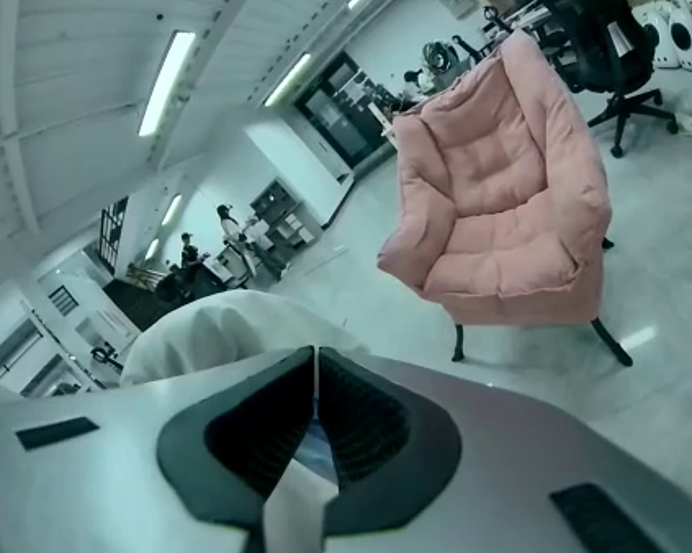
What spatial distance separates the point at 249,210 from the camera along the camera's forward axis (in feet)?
14.789

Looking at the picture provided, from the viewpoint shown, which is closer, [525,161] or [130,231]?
[525,161]

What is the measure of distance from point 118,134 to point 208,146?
83.30 inches

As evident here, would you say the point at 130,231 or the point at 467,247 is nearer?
the point at 467,247

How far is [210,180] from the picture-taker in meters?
4.294

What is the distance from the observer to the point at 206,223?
4.896 metres

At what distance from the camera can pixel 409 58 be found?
12.081 ft

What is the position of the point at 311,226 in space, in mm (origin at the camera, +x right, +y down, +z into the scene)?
(-600, -871, 4248)

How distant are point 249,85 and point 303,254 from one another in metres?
3.198

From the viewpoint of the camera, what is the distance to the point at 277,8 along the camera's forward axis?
194.5 centimetres

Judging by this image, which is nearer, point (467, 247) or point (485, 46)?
point (467, 247)

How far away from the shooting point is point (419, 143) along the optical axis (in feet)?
2.885

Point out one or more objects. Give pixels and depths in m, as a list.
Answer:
- armchair [499, 195]: 0.768 m

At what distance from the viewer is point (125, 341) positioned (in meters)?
4.055

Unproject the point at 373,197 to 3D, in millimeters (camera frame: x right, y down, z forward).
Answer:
(456, -1243, 3776)

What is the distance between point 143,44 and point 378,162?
4.834 meters

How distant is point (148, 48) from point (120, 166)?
1.885 metres

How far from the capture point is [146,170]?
289.9 centimetres
